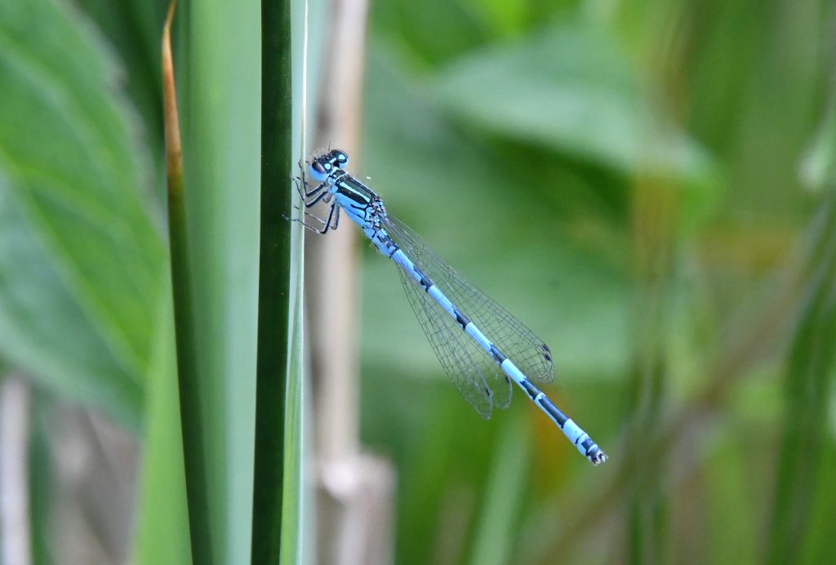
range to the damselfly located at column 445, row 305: 4.1 inches
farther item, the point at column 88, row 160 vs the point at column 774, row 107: the point at column 774, row 107
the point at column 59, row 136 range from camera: 3.4 inches
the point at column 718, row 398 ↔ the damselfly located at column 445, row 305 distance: 0.9 inches
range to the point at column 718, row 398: 4.1 inches
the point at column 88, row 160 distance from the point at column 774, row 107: 2.9 inches
